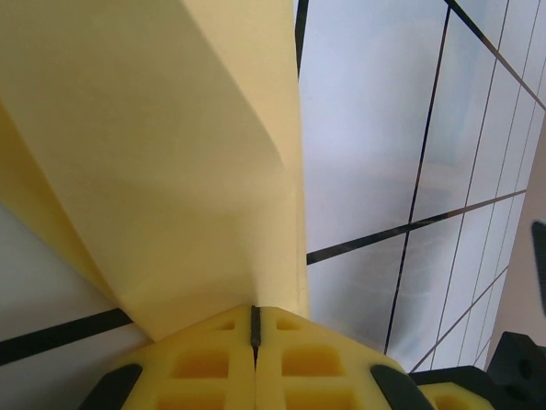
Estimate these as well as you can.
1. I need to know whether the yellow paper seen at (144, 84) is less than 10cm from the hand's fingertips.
Yes.
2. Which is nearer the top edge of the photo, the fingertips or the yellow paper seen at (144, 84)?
The yellow paper seen at (144, 84).
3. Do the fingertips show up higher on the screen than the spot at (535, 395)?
Yes.
